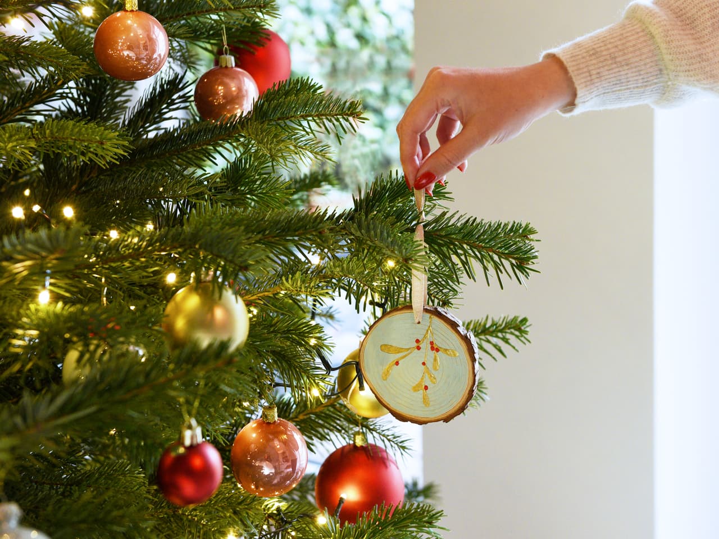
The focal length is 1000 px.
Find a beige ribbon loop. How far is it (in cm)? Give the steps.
Pixel: (419, 274)
Opposite edges: (418, 323), (421, 189)
Apparent size = sqrt((421 - 418)^2 + (323 - 189)^2) = 134 px
Physical size ≈ 10.2 cm
Distance from the camera = focal length * physical size / apparent size = 1000 * 10.2 / 134 = 76.1 cm
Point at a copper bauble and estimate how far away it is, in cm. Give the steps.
Pixel: (269, 456)
Opposite edges: (263, 496), (275, 408)
Apparent size = sqrt((275 - 263)^2 + (496 - 408)^2) = 89 px
Physical size ≈ 7.1 cm
Distance from the camera = focal length * physical size / apparent size = 1000 * 7.1 / 89 = 79.8 cm
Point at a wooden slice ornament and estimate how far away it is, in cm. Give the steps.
Pixel: (420, 355)
Opposite edges: (415, 189), (426, 422)
Apparent size = sqrt((426 - 415)^2 + (422 - 189)^2) = 233 px
Physical size ≈ 18.0 cm
Distance from the camera = focal length * physical size / apparent size = 1000 * 18.0 / 233 = 77.3 cm
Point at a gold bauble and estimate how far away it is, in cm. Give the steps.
Pixel: (205, 317)
Opposite edges: (164, 315), (249, 318)
Apparent size = sqrt((249 - 164)^2 + (318 - 315)^2) = 85 px
Physical size ≈ 5.6 cm
Distance from the camera = focal length * physical size / apparent size = 1000 * 5.6 / 85 = 65.9 cm
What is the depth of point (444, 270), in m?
0.84
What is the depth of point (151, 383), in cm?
58.1
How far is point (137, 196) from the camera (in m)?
0.84
